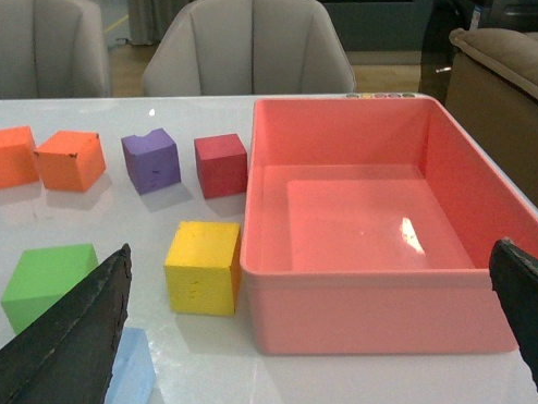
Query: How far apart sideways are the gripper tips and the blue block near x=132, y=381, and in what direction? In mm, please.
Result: 98 mm left
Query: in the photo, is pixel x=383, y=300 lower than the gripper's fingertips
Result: yes
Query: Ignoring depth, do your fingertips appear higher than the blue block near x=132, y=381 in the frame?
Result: yes
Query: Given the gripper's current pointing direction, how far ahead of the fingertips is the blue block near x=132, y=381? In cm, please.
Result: 10.9 cm
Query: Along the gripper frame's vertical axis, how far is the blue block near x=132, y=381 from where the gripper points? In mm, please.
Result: 221 mm down
